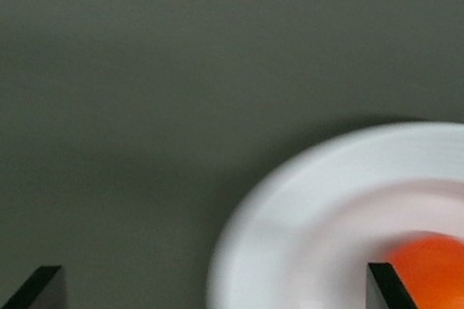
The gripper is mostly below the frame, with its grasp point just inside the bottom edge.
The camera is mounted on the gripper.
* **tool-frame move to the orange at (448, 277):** 10.6 cm right, 2.9 cm down and 8.2 cm forward
